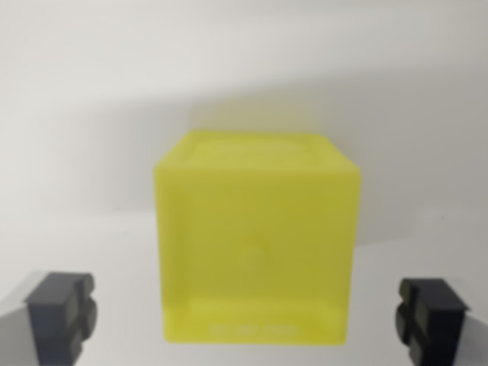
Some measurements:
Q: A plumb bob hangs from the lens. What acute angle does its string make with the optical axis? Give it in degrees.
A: 17
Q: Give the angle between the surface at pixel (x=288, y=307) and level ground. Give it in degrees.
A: 4
